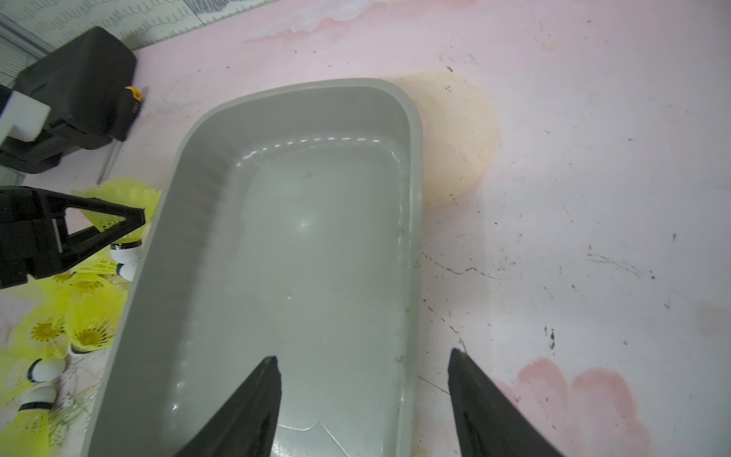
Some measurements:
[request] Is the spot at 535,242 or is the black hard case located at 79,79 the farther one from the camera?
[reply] The black hard case located at 79,79
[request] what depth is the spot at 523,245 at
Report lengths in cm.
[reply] 20.1 cm
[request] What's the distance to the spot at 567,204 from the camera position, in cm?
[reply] 20.0 cm
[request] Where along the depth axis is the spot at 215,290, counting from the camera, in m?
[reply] 0.278 m
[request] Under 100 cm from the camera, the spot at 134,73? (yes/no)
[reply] Yes
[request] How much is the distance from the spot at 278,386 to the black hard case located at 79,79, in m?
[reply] 0.568 m
